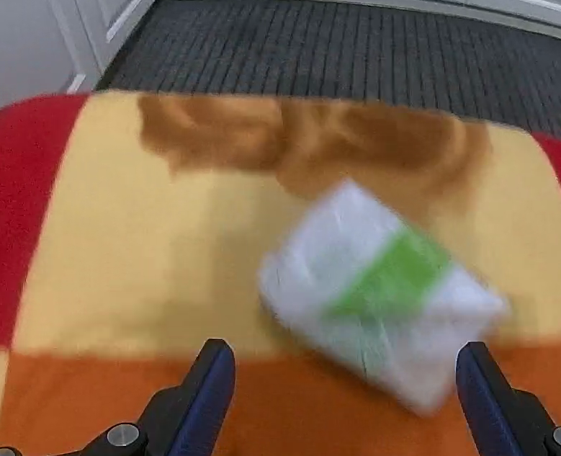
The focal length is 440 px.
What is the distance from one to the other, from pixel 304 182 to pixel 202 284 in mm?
63

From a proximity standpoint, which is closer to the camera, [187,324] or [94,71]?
[187,324]

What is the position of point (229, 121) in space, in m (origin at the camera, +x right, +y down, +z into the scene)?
(-0.026, -0.053, 0.218)

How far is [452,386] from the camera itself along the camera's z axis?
0.144 m

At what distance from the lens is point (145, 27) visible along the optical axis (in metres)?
1.167

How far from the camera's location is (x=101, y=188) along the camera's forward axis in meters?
0.203

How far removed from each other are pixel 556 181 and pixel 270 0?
1.230 m

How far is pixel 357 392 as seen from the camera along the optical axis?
0.482ft

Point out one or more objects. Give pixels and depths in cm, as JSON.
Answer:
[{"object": "white-and-green packet", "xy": [384, 289], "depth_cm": 14.1}]

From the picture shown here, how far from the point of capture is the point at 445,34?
109.9cm

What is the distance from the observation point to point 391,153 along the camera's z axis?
0.200 metres

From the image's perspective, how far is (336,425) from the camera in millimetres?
141

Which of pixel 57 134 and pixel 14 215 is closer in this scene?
pixel 14 215

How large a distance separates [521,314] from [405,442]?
0.070m

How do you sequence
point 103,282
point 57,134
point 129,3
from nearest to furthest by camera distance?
point 103,282 < point 57,134 < point 129,3

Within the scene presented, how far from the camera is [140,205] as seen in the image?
0.196 metres

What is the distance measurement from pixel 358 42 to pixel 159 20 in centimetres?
59.1

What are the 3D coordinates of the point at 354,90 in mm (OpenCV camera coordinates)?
(165, -319, 981)
